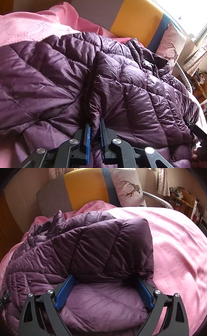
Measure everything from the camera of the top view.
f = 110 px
Given the purple quilted puffer jacket near <128, 87> and the spot at pixel <42, 136>, the farther one from the lens is the purple quilted puffer jacket near <128, 87>.
The z-distance from the camera to the spot at pixel <182, 127> is 14.2 centimeters.
Between the spot at pixel <141, 156> and the spot at pixel <44, 70>, the one lying at greater depth is the spot at pixel <44, 70>.
Along the depth axis, the spot at pixel <152, 77> lies beyond the spot at pixel <8, 123> by 11.8 centimeters.
Seen from the camera, the spot at pixel <68, 153> lies at a depth of 5.5 centimeters.
